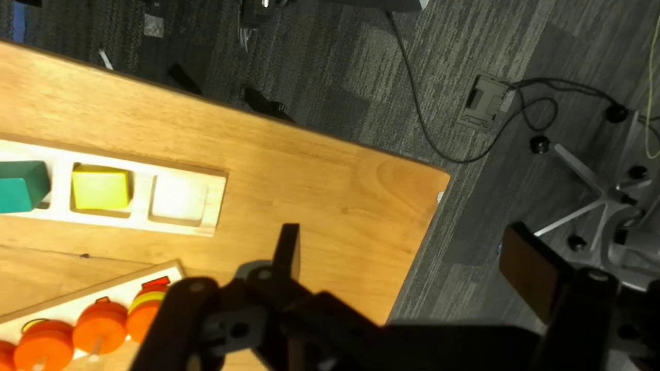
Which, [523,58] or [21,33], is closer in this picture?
[21,33]

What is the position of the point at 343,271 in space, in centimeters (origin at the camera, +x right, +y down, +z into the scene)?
(1.1, 8.4, 37.8)

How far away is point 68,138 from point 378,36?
112.8cm

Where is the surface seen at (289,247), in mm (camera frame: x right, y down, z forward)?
(-15, 21, 134)

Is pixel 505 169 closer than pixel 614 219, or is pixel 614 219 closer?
pixel 505 169

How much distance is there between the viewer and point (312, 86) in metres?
1.238

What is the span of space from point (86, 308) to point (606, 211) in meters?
1.968

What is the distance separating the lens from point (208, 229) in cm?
30.8

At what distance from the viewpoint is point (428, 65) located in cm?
133.2

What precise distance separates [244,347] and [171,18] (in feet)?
3.751

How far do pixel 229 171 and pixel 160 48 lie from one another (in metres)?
0.939

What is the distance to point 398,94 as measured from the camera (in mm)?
1339

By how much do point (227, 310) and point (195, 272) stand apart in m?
0.244

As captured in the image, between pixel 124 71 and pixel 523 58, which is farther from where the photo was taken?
pixel 523 58

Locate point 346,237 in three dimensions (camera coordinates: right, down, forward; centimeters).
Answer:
(1.4, 4.8, 36.4)

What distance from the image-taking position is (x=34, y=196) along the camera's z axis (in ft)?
0.815

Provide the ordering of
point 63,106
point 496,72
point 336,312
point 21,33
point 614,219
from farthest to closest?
1. point 614,219
2. point 496,72
3. point 21,33
4. point 63,106
5. point 336,312

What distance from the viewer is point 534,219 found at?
173.3 cm

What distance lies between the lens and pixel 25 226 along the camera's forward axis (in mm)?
279

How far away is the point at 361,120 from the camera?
1336 mm

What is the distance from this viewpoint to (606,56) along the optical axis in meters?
1.535

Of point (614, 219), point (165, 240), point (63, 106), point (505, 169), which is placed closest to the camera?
point (63, 106)

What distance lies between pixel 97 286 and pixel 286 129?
0.657ft
